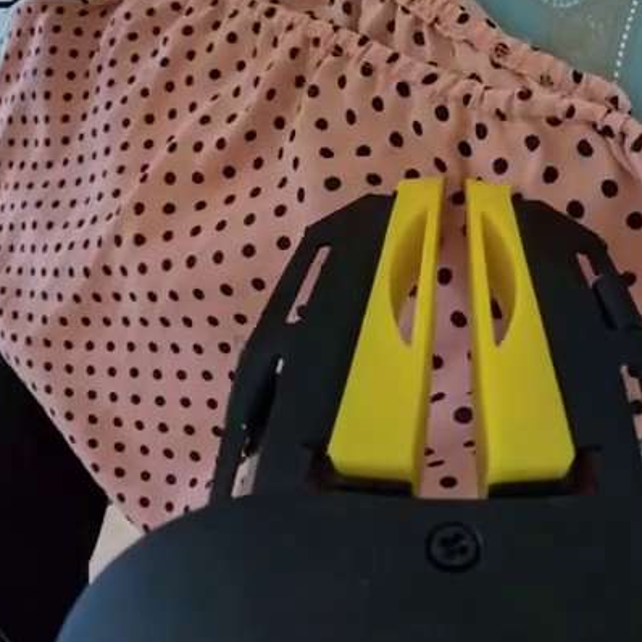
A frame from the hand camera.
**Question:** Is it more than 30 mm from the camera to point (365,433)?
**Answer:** Yes

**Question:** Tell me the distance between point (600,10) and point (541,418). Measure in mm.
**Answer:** Somewhere around 204 mm.

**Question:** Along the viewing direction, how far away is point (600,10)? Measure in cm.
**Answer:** Depth: 14.9 cm.

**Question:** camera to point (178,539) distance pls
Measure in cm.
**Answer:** Point (178,539) sits about 5.9 cm away.

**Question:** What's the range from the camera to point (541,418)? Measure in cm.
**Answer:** Depth: 6.6 cm.

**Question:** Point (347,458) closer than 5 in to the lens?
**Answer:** Yes

